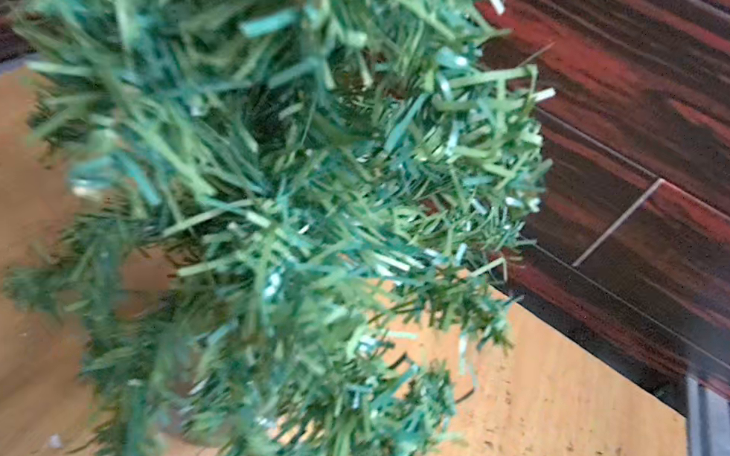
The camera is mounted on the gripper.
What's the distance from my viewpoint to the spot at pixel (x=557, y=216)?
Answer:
It's roughly 0.522 m from the lens.
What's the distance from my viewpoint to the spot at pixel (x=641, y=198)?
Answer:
It's roughly 0.487 m from the lens.
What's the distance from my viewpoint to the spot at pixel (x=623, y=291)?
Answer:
It's roughly 0.535 m from the lens.
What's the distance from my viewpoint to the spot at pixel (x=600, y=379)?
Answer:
It's roughly 0.503 m from the lens.
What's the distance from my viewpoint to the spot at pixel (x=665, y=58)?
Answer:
It's roughly 0.431 m from the lens.
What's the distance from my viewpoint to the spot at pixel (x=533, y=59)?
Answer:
It's roughly 0.464 m from the lens.
